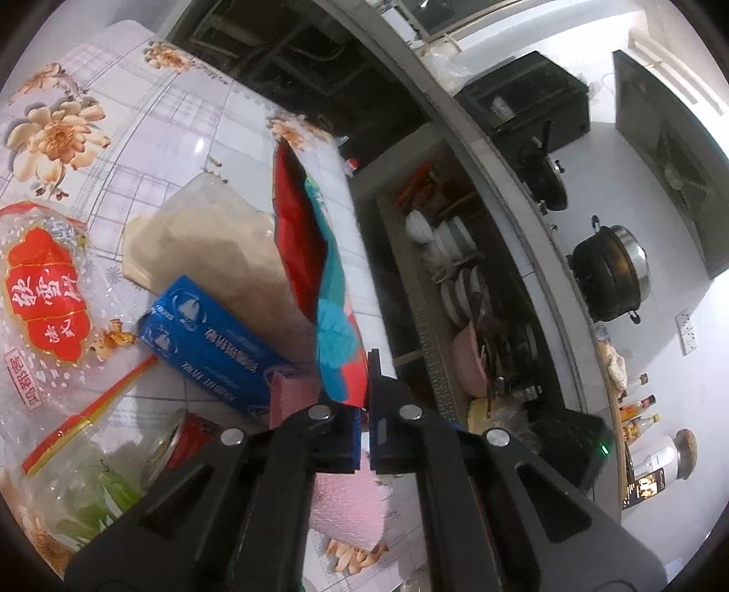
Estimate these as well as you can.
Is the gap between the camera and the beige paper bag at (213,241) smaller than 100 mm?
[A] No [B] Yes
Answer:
A
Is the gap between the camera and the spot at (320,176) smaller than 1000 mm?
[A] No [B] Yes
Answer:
B
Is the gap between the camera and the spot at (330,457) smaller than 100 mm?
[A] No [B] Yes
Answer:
B
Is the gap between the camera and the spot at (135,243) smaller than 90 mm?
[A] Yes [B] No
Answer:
B
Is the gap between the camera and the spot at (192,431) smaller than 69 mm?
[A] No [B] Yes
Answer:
A
